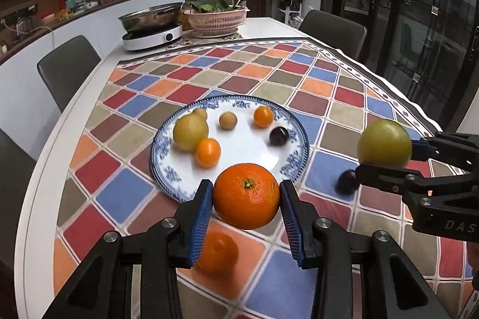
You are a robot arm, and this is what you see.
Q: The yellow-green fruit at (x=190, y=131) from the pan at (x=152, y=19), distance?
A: 22.3 inches
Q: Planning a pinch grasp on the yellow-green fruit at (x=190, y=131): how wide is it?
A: 2.0 inches
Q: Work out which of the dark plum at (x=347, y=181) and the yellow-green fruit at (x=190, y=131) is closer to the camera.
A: The dark plum
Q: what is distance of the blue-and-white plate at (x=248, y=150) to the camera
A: 10.8 inches
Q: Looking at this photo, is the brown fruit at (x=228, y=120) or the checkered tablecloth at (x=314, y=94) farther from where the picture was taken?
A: The checkered tablecloth
